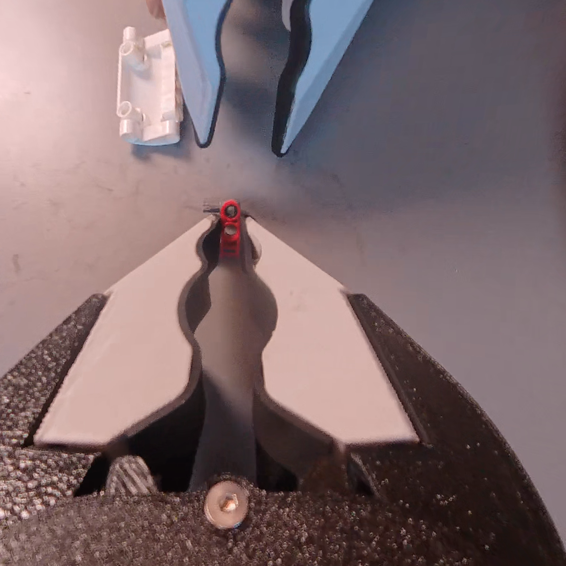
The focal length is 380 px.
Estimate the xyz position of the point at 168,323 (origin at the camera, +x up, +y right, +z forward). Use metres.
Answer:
(-0.009, -0.027, 0.086)

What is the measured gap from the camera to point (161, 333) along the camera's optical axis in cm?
8.3

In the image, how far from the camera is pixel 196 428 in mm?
72

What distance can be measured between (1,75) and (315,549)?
21.4 centimetres

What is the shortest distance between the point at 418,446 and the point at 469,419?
0.039ft

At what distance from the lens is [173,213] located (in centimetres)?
15.7

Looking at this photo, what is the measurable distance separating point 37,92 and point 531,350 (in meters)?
0.241

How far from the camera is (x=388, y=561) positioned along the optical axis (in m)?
0.051

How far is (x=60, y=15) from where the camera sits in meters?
0.168

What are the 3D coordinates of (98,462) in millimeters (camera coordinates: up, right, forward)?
(-29, -30, 60)

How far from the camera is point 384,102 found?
18.7cm

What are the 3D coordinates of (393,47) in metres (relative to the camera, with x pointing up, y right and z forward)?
(0.120, 0.054, 0.195)

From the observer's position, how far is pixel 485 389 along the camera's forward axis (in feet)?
0.540

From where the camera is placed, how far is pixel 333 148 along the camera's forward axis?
6.98 inches

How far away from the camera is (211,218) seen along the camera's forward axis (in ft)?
0.450
